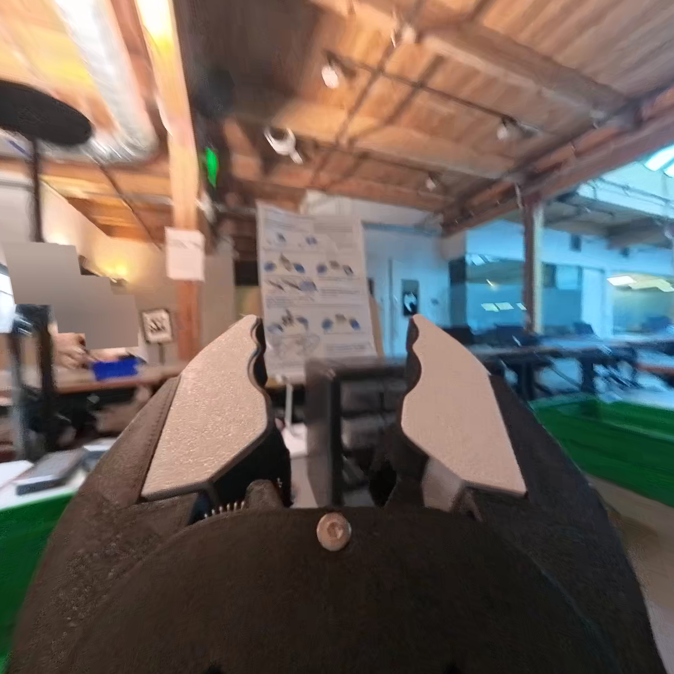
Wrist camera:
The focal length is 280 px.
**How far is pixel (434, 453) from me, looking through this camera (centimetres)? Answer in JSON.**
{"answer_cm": 7}

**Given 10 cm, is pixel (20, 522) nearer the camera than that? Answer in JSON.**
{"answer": false}

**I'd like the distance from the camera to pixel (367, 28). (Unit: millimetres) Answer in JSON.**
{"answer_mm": 2324}

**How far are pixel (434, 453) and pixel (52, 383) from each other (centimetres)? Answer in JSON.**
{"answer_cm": 170}

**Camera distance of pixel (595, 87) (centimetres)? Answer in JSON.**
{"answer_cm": 288}

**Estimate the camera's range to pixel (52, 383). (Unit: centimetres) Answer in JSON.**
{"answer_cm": 121}

